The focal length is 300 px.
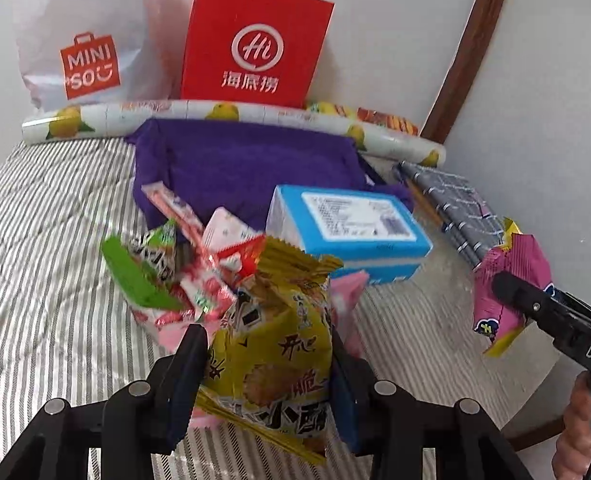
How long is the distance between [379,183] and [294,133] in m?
0.163

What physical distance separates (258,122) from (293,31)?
175mm

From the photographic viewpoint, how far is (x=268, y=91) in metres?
0.475

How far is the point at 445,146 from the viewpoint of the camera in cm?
78.5

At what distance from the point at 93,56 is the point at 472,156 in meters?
0.883

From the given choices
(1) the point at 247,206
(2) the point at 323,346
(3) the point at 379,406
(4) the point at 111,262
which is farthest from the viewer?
(1) the point at 247,206

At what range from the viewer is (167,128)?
37.8cm

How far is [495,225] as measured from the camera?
51.5 cm

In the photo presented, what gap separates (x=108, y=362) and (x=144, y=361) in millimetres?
28

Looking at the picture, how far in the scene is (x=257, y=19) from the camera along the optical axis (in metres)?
0.372

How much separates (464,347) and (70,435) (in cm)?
35.8

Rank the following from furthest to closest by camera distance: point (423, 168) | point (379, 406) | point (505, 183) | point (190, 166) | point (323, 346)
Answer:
point (505, 183), point (423, 168), point (190, 166), point (323, 346), point (379, 406)

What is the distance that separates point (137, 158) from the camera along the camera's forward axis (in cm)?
28.4

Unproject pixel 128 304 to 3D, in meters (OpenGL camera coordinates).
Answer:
(-0.131, -0.050, -0.203)

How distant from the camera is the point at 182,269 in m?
0.224

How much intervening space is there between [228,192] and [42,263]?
0.735 ft

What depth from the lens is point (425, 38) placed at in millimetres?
580

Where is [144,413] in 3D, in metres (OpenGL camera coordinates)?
(-0.039, -0.046, -0.060)

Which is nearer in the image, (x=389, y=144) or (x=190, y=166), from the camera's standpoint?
(x=190, y=166)

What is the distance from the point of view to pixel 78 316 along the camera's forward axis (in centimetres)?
18.0

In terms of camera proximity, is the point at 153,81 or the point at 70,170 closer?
the point at 70,170

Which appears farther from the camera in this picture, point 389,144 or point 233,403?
point 389,144

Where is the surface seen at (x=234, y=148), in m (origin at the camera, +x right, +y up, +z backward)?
(-0.091, 0.141, -0.430)
